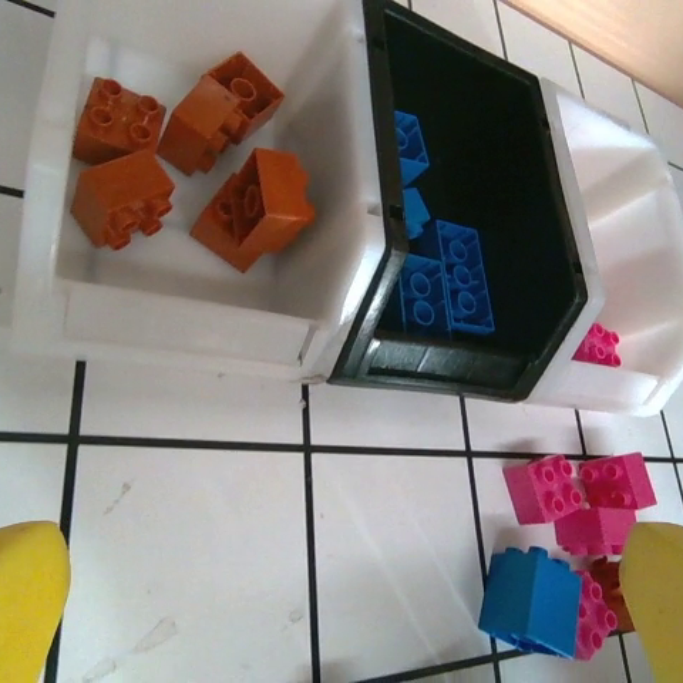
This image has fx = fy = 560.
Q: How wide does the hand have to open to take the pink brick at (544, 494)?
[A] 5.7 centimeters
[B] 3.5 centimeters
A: B
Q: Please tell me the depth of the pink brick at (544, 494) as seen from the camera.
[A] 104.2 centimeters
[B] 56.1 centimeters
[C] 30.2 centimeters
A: C
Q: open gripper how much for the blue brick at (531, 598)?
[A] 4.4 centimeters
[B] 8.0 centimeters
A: A
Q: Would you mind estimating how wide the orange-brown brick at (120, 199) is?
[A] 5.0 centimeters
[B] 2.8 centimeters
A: B
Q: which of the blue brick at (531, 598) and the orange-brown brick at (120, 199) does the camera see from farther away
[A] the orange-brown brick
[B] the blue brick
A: B
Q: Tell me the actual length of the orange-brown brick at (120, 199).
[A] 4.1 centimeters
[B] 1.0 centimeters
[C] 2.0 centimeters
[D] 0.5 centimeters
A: A
